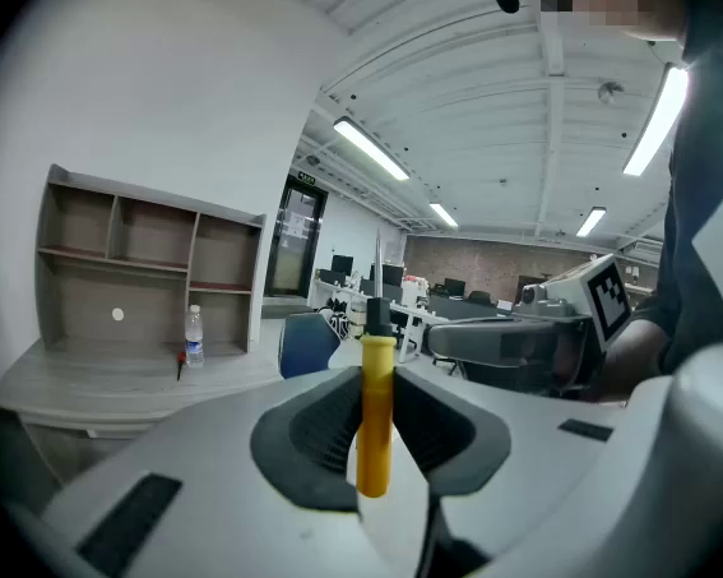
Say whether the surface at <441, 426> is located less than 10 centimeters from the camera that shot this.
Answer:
yes
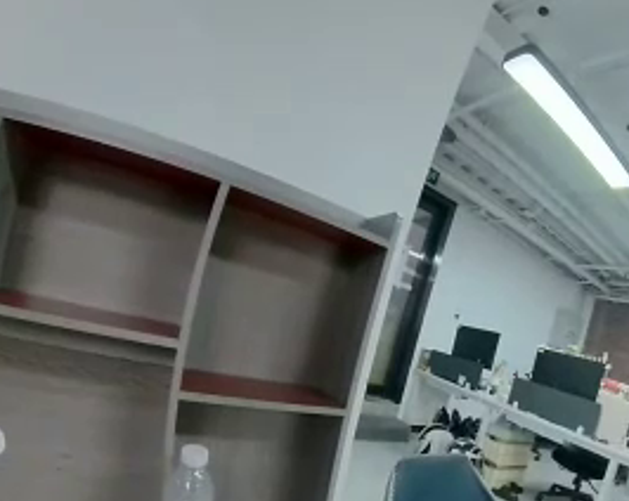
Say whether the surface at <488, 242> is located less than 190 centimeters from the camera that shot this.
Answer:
no
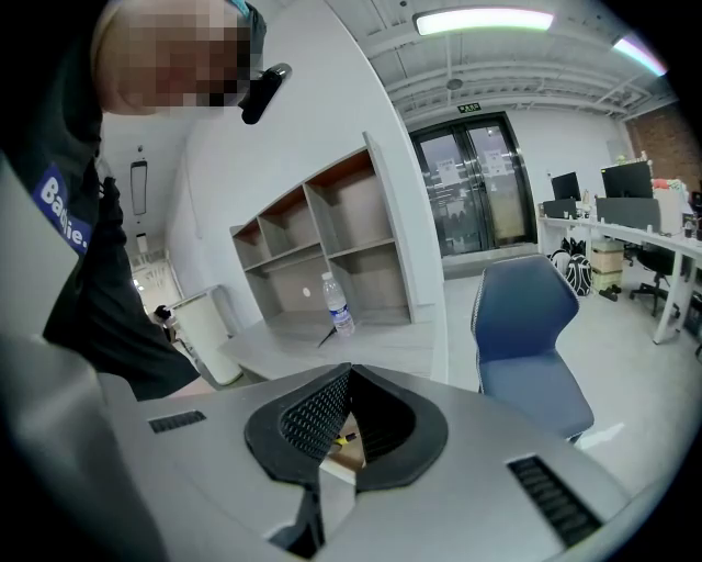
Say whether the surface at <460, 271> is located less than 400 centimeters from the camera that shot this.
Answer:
yes
